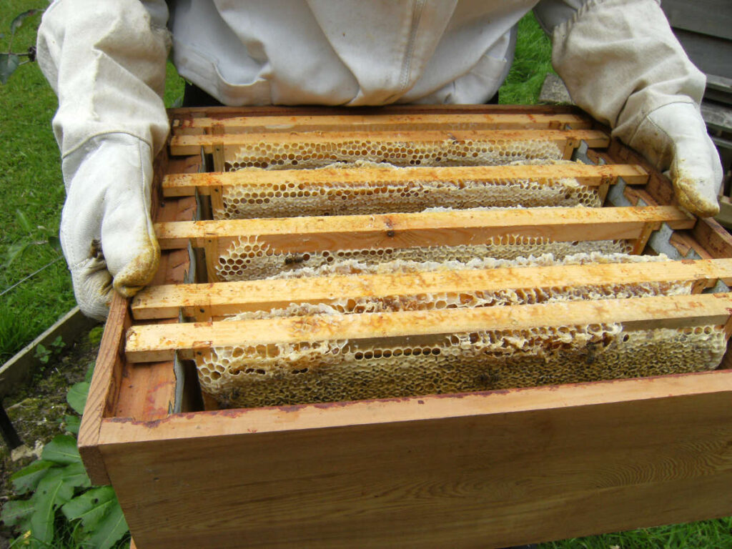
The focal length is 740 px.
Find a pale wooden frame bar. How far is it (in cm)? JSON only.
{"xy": [426, 227], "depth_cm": 59.2}
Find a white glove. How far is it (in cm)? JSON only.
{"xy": [109, 221], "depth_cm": 53.9}
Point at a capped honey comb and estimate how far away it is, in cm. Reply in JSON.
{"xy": [457, 352], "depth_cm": 52.7}
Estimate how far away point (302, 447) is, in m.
0.463
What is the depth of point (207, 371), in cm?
51.8
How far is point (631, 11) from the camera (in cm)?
73.2
